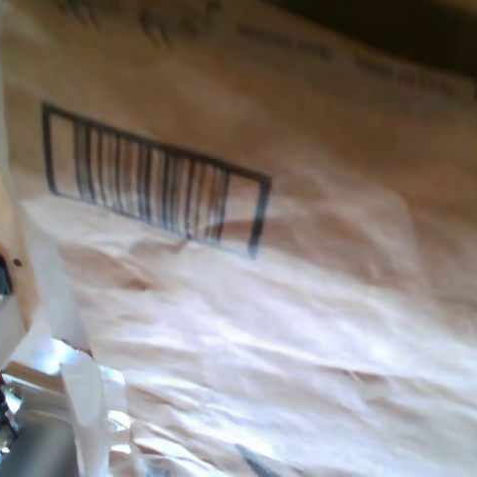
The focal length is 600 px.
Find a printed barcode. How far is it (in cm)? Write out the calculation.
Position in the image: (154, 183)
Edge pixels: (44, 147), (264, 219)
Apparent span = √((264 - 44)² + (219 - 147)²) = 231 px
Physical span ≈ 7.6 cm
Distance = focal length × physical span / apparent span = 600 × 7.6 / 231 = 19.7 cm
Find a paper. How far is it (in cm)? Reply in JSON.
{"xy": [332, 299], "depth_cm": 21.4}
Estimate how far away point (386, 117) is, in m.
0.160
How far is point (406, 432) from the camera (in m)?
0.310
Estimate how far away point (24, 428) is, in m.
0.621
